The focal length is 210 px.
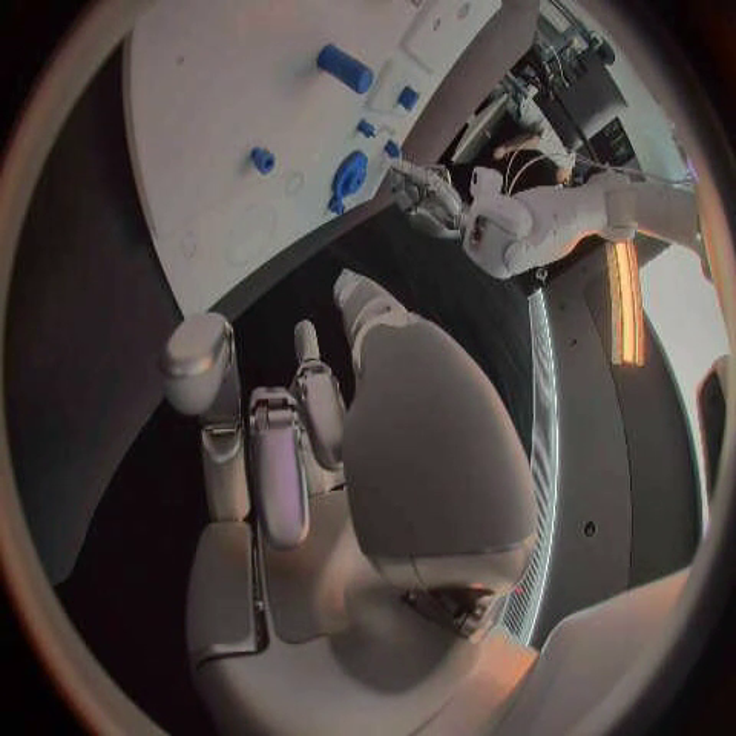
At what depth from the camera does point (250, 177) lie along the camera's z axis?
0.12 metres

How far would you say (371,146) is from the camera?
0.23 metres

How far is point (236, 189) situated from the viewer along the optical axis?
0.384 ft

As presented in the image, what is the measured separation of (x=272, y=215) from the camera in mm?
183

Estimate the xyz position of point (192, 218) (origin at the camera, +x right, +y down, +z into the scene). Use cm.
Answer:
(-11.7, -8.3, 10.1)

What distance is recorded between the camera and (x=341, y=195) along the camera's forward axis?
24.9cm

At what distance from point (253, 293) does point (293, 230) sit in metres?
0.10

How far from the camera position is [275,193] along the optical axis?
6.40 inches

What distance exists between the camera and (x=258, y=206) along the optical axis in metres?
0.16

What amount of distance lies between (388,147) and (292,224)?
18.4cm

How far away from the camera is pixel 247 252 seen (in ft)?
0.63

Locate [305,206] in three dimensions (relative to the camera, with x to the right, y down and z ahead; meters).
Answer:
(-0.069, -0.161, 0.222)

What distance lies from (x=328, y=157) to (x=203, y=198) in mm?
149

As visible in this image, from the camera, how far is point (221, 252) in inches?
6.13

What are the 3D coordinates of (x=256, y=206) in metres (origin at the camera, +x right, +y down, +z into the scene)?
(-0.097, -0.120, 0.155)
